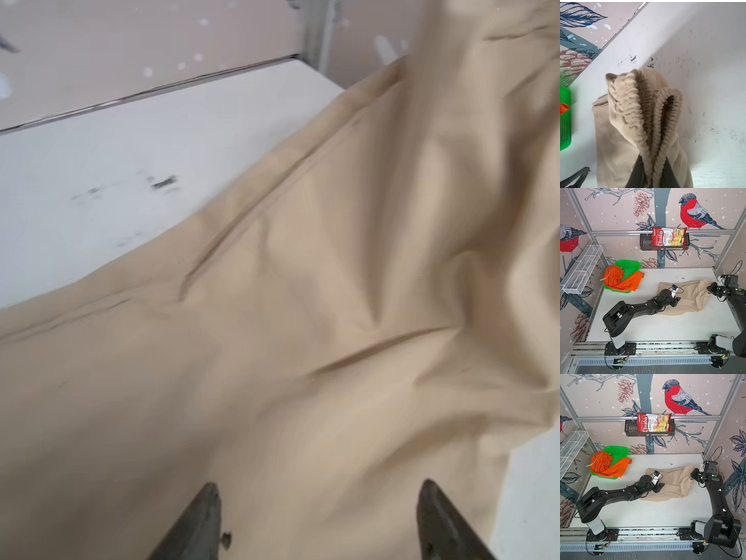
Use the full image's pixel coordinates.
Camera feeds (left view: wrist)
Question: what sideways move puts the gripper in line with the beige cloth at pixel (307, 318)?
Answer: 5 millimetres left

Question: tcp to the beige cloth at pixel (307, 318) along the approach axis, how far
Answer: 165 millimetres

